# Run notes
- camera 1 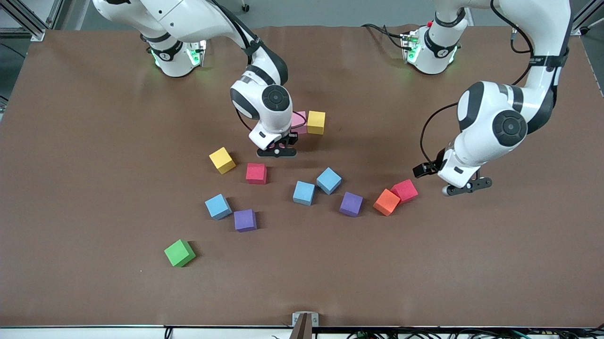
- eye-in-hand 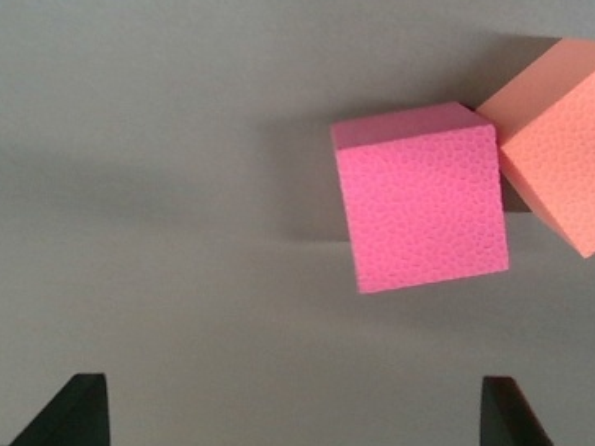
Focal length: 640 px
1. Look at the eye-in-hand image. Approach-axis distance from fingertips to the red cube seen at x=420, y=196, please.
8.4 centimeters.
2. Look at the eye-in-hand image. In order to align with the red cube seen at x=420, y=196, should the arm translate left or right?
The red cube seen at x=420, y=196? right.
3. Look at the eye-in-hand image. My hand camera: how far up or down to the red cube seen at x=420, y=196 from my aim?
The red cube seen at x=420, y=196 is 4.5 centimeters up.
